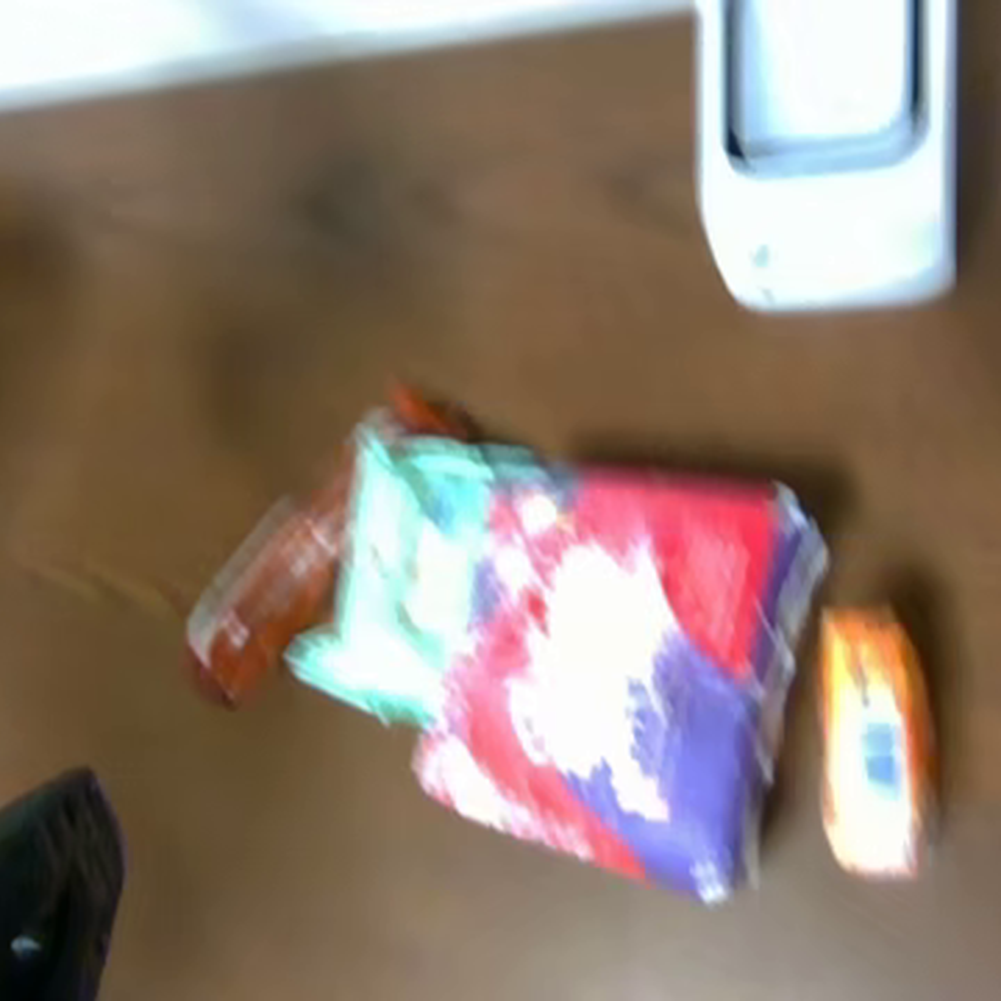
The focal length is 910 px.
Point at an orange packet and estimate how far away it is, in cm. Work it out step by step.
Pixel: (874, 685)
Endpoints: (875, 609), (880, 876)
Span in pixels = √((880 - 875)² + (876 - 609)²) = 267 px
Physical span ≈ 8.1 cm
Distance from the camera = focal length · physical span / span in pixels = 910 · 8.1 / 267 = 27.6 cm
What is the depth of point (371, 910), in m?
0.392
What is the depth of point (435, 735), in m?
0.342
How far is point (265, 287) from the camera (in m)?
0.527
